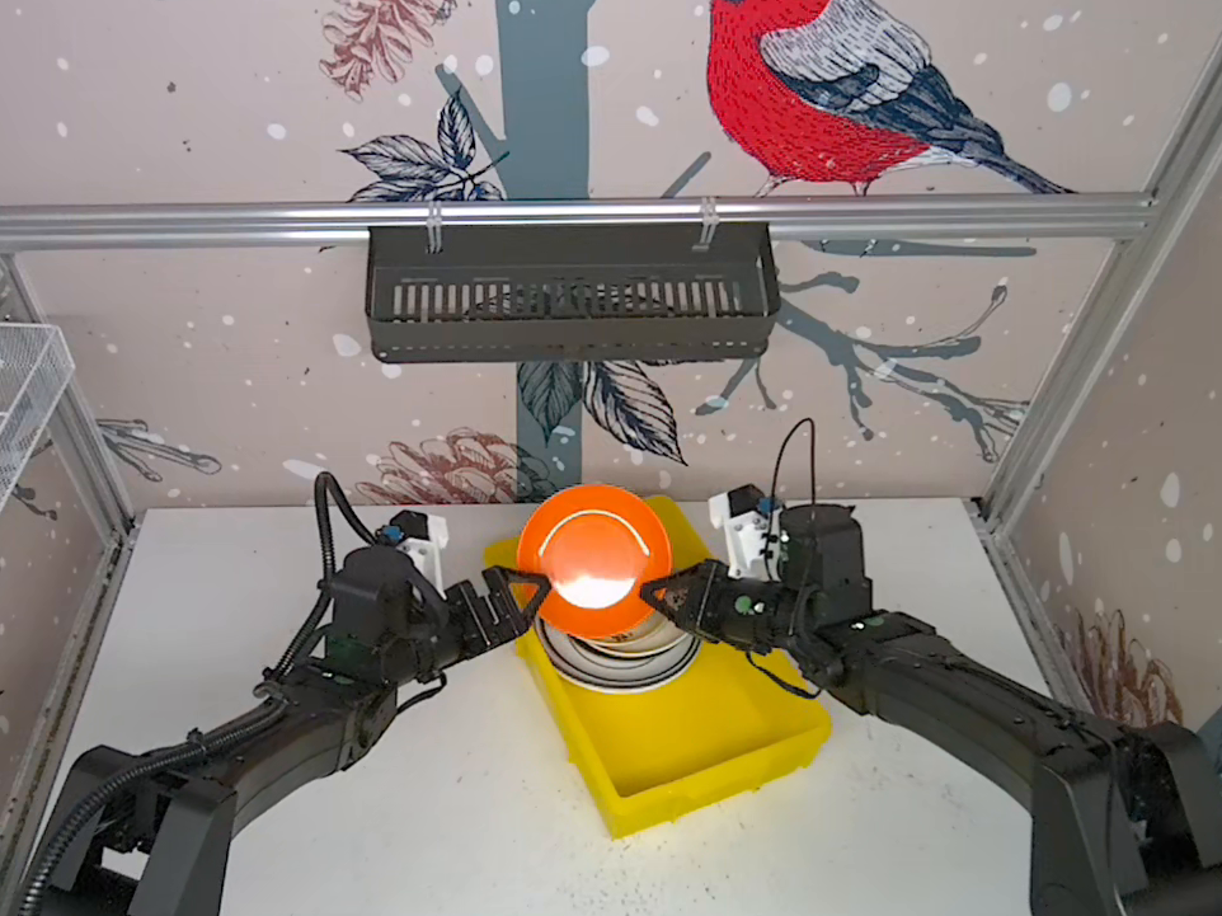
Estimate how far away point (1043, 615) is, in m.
1.19
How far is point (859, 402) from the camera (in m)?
1.18
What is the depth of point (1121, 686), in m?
1.04
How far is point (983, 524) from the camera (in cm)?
128.4
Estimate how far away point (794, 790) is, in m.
0.98
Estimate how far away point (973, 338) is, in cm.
110.6
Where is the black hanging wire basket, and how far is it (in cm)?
(438, 294), 97.1 cm
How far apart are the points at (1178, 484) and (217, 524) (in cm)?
111.9
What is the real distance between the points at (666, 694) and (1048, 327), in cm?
63.4
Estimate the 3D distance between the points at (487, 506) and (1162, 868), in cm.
91.8
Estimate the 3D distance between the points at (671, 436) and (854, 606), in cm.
52.8
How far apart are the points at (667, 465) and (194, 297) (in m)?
0.63
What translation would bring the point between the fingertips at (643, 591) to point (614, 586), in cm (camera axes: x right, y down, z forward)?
-2.9, -0.5, 0.3
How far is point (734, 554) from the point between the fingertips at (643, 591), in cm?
10.7
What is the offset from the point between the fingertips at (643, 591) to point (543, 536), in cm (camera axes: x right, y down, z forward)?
-10.0, -5.4, -0.2
